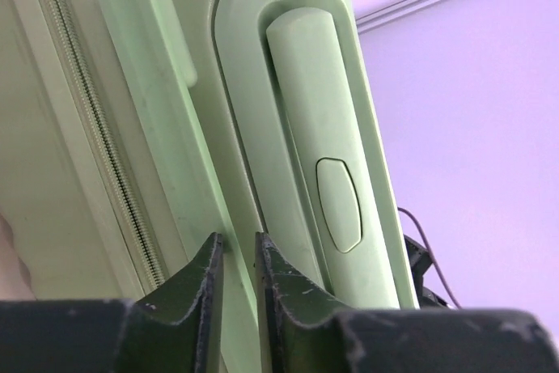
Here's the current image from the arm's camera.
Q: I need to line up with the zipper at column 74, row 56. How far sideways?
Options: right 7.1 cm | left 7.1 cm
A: left 7.1 cm
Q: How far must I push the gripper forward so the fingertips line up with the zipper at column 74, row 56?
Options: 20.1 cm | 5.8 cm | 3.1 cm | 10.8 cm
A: 5.8 cm
